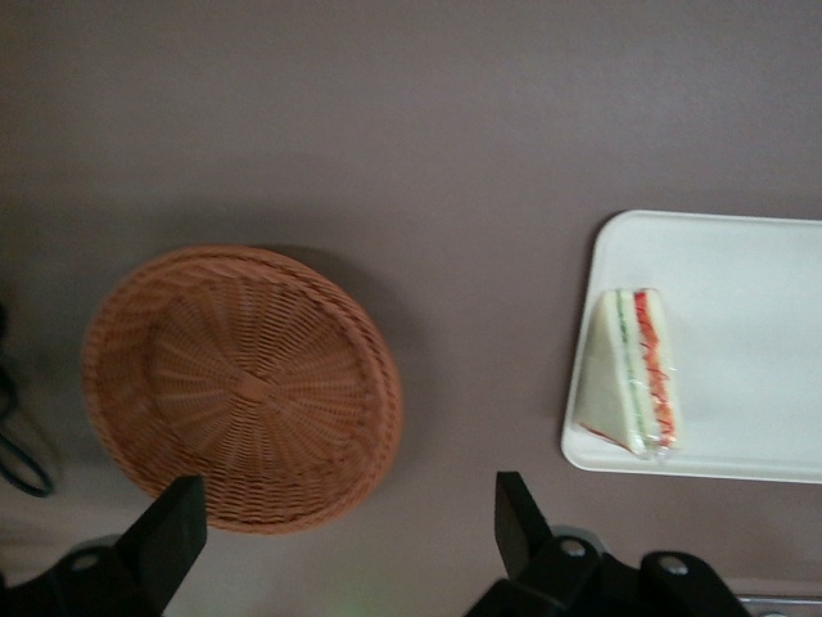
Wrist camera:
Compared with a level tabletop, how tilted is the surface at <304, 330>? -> about 6°
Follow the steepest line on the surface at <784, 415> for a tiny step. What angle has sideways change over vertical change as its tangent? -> about 90°
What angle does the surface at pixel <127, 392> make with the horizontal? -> about 57°
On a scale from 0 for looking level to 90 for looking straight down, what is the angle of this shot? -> about 72°
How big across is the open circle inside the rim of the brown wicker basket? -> about 10.7 inches
